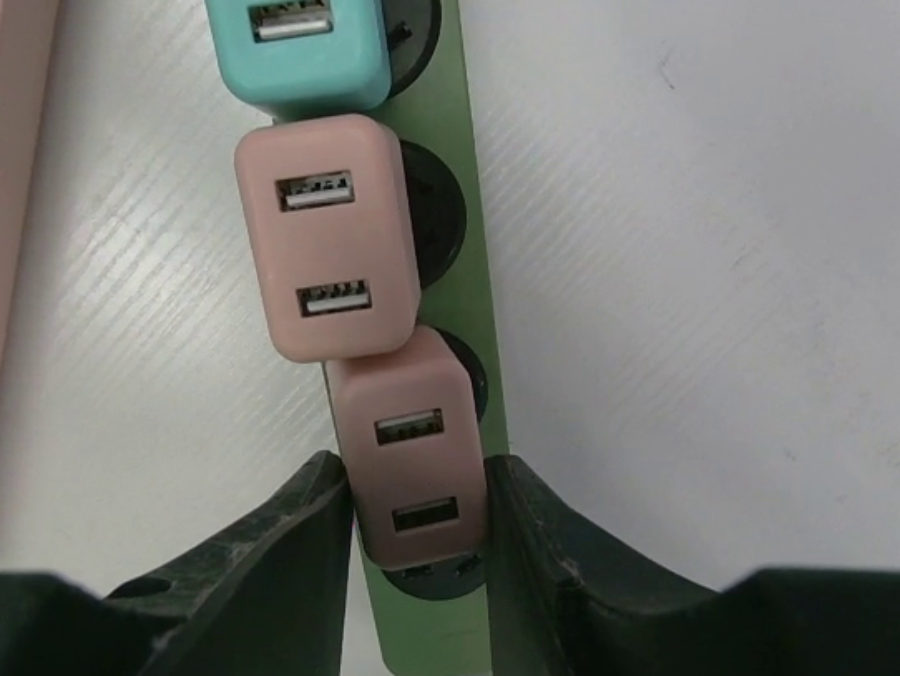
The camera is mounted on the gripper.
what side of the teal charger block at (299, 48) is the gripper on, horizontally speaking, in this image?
right
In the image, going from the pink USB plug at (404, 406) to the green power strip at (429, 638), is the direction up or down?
down
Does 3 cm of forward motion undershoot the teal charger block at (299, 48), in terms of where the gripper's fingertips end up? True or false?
false
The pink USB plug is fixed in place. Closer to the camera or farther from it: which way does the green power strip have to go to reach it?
closer
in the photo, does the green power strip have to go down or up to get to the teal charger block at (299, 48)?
up
